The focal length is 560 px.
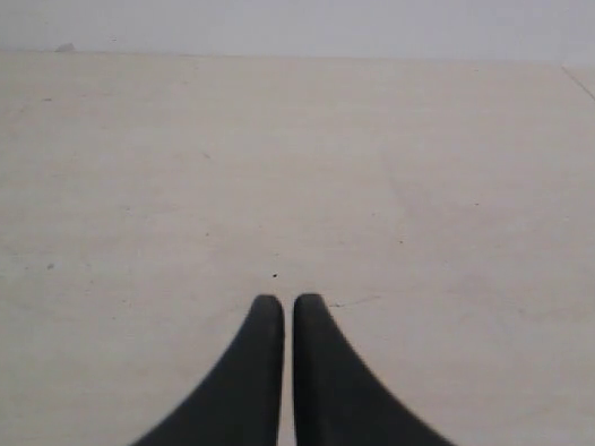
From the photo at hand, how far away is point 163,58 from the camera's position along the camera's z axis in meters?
0.66

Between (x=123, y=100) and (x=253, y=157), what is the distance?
6.90 inches

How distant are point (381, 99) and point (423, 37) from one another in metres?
0.13

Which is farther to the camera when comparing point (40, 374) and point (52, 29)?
point (52, 29)

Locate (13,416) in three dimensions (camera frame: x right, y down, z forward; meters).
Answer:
(-0.145, 0.098, 0.294)

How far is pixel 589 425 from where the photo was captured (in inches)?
12.02

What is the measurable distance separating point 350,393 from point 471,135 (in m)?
0.51

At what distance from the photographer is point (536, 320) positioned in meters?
0.36

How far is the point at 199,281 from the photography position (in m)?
0.37

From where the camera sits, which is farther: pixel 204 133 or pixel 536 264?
pixel 204 133

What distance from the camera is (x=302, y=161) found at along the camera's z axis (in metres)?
0.49

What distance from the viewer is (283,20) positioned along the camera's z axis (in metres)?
0.65

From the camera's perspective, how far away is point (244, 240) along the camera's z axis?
408 millimetres

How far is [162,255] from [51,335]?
87 mm

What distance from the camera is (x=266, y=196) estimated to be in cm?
45.1

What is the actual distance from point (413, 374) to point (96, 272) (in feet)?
0.70

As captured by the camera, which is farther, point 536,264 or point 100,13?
point 100,13

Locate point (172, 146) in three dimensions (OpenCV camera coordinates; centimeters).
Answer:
(-11.4, -7.0, 50.6)

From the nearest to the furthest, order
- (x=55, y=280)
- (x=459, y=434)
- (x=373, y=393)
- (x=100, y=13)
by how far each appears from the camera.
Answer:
(x=373, y=393) < (x=459, y=434) < (x=55, y=280) < (x=100, y=13)

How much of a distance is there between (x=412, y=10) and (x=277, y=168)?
299mm

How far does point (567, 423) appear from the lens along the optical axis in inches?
12.02

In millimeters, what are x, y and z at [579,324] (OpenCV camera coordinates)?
(177, 63, 360)

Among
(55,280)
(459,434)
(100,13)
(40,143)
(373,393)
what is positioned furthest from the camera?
(100,13)
